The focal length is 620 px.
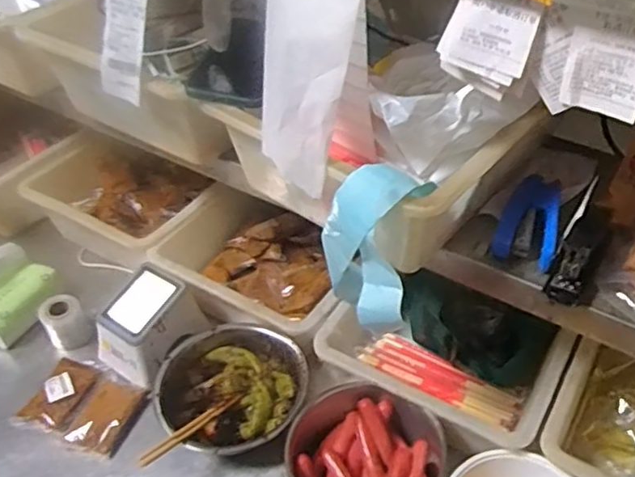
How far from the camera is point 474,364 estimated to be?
2.577ft

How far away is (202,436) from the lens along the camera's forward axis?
0.782 metres

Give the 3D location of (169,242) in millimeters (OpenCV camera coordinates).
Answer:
(-210, 6, 908)

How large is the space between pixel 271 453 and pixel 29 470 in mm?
287

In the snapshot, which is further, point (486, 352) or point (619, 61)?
point (486, 352)

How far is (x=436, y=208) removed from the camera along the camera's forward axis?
18.79 inches

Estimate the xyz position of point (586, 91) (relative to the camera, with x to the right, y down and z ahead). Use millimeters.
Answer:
(188, -103, 416)

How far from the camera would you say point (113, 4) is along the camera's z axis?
2.018ft

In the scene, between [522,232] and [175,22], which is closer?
[522,232]

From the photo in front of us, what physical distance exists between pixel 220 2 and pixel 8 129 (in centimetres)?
87.6

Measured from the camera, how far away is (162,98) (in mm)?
618

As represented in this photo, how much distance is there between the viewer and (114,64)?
63.7 cm

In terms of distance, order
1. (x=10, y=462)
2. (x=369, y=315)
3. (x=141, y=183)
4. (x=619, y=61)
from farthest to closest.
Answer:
(x=141, y=183)
(x=10, y=462)
(x=369, y=315)
(x=619, y=61)

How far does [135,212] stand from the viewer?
3.512ft

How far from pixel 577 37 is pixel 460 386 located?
49.8 cm

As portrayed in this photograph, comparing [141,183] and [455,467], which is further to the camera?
[141,183]

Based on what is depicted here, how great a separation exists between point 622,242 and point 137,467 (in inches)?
24.08

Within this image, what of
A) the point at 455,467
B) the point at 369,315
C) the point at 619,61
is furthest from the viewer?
the point at 455,467

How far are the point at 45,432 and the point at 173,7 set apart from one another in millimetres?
560

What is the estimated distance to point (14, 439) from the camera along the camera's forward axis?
2.592 ft

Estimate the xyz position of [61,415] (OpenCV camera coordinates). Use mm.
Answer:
(-320, 223, 807)

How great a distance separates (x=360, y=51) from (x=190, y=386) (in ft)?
1.680

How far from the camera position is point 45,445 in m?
0.785
